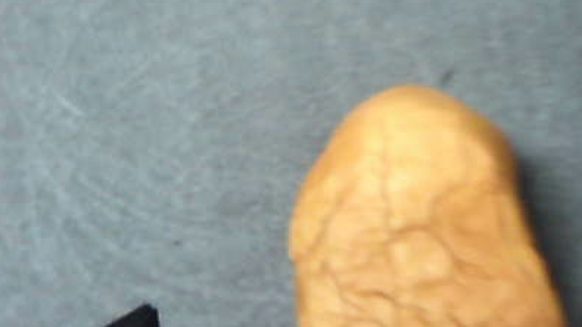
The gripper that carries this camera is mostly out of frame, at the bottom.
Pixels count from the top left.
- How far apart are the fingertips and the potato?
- 0.5 inches
